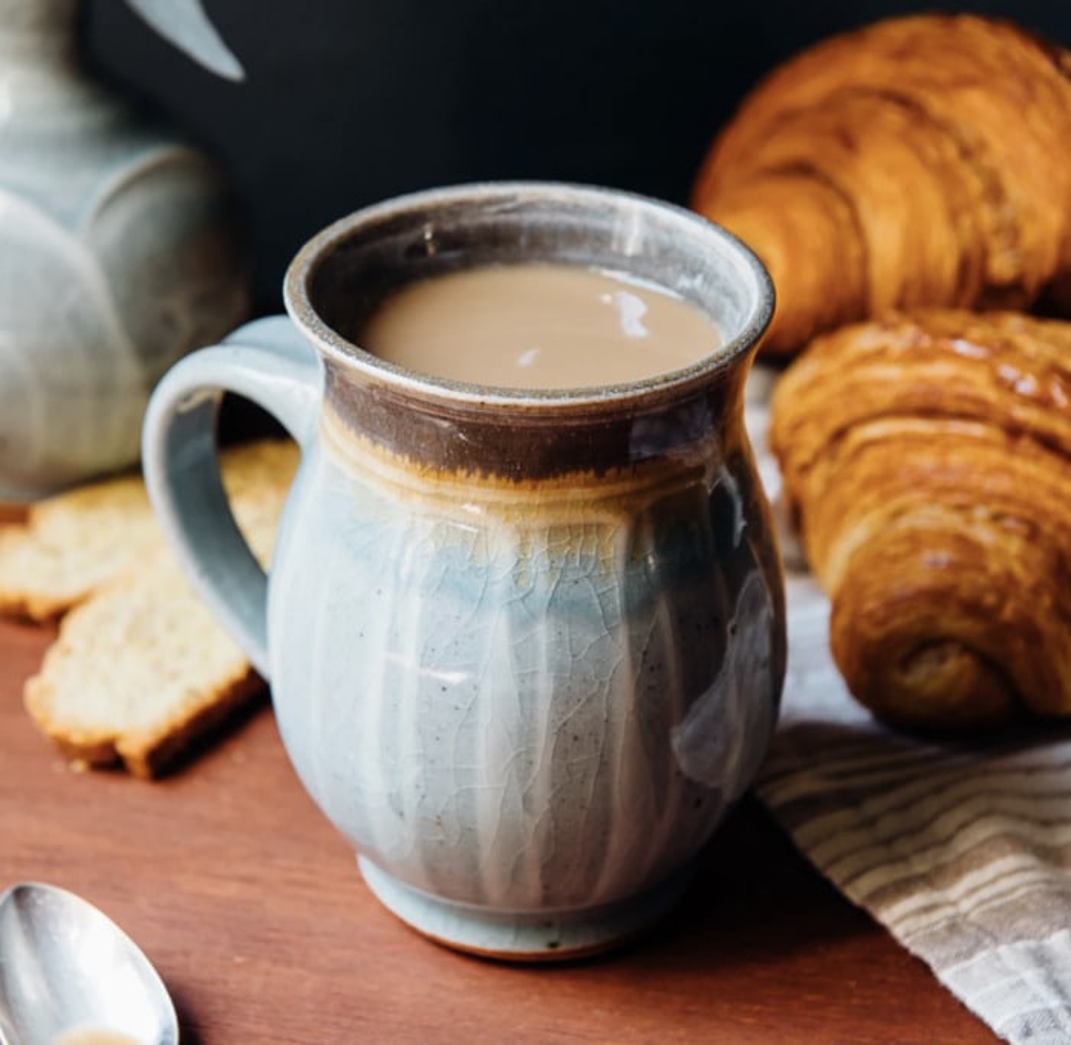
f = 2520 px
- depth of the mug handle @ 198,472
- about 0.491 m
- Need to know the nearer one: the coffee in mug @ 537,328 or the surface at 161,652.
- the coffee in mug @ 537,328
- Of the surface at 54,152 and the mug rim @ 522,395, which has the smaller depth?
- the mug rim @ 522,395
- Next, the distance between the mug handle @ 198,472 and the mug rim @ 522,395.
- about 0.102 m
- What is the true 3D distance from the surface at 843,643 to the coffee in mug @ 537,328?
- about 0.109 m
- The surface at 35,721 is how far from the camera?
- about 0.543 m
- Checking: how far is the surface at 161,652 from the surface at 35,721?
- about 0.031 m
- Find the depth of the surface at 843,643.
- about 0.534 m
